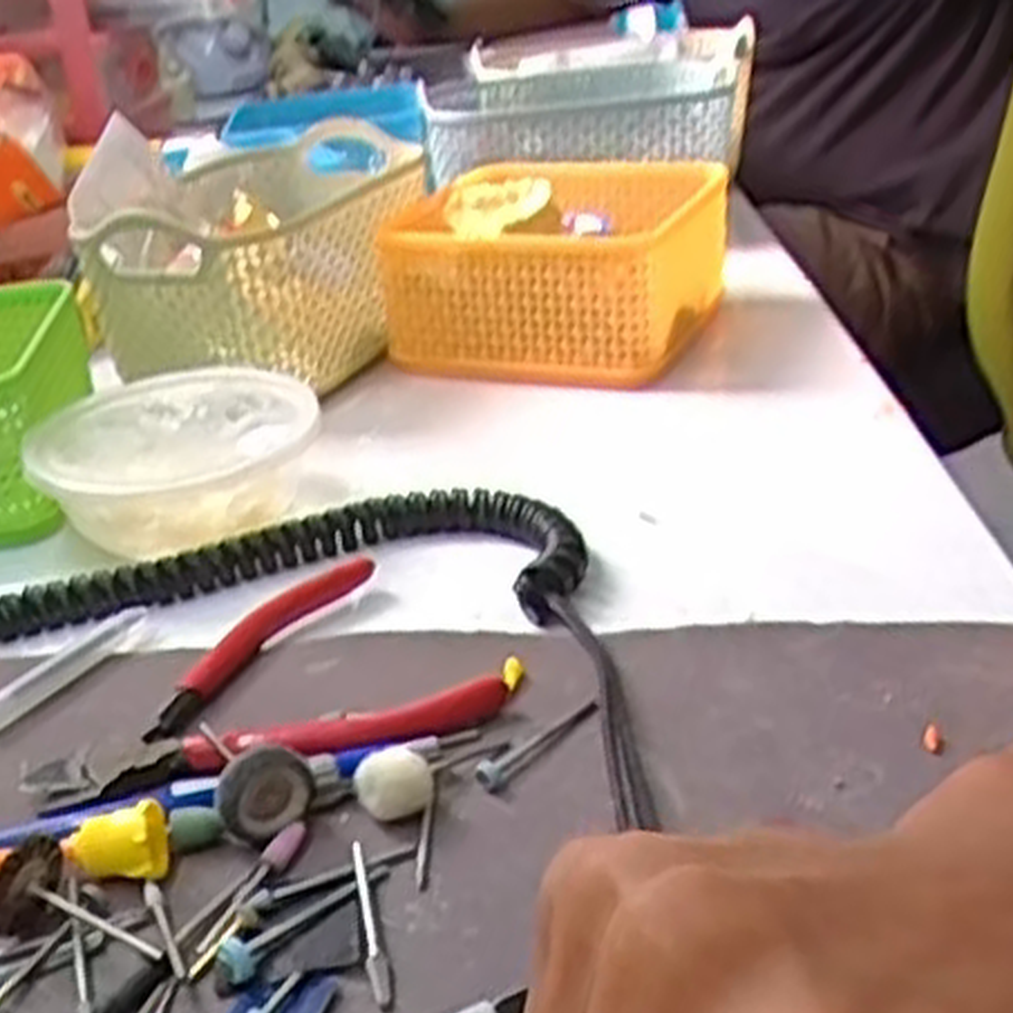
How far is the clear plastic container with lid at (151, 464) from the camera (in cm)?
48.6
